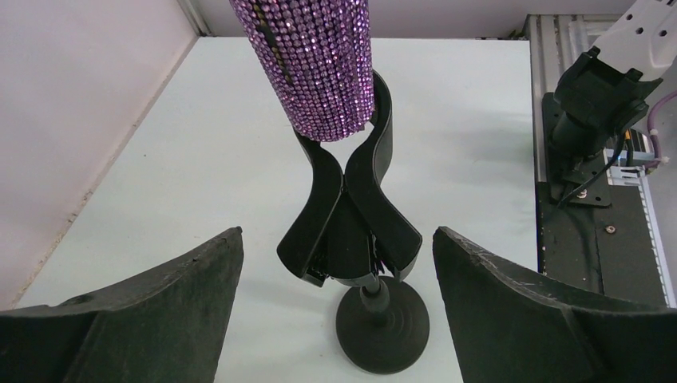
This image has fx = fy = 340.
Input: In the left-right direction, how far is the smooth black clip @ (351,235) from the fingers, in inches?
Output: right: 0.2
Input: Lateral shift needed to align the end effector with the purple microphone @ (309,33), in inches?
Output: left: 0.3
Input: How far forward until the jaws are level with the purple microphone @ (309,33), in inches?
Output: 0.5
